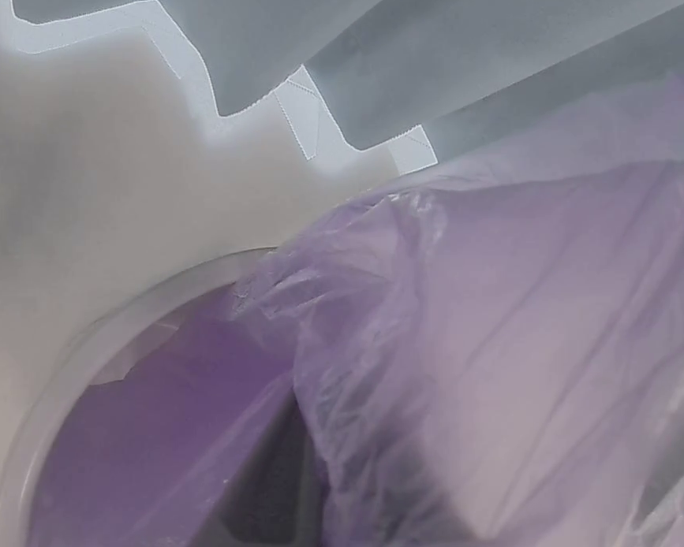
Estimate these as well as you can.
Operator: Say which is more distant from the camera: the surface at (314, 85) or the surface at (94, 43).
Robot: the surface at (314, 85)
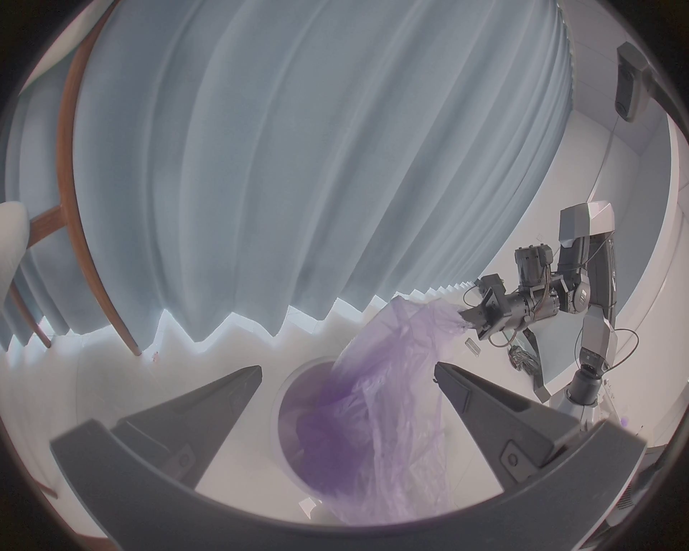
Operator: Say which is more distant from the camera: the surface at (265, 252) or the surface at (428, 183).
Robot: the surface at (428, 183)
